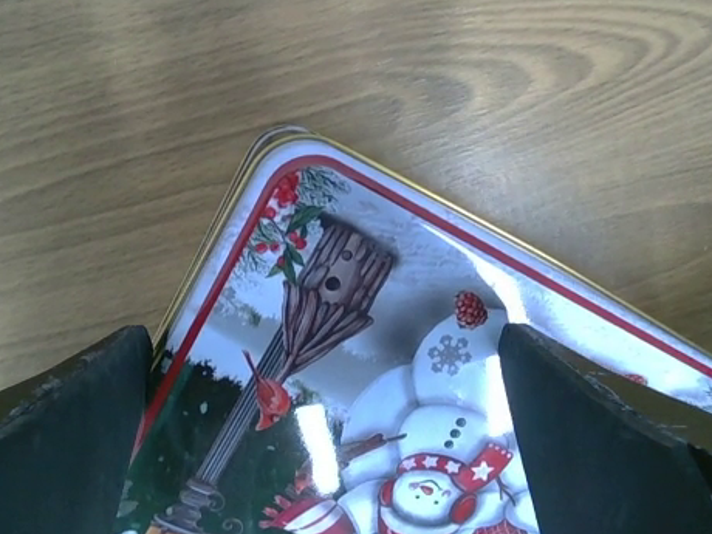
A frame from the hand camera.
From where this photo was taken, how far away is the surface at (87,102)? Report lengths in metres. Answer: About 0.18 metres.
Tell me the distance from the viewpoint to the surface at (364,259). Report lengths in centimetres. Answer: About 14 centimetres.
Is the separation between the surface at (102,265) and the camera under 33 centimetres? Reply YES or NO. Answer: YES.
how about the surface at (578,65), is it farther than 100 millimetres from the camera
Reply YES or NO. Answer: YES.
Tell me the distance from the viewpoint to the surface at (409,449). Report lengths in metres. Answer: About 0.16 metres.
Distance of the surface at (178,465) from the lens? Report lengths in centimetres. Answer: About 15 centimetres.
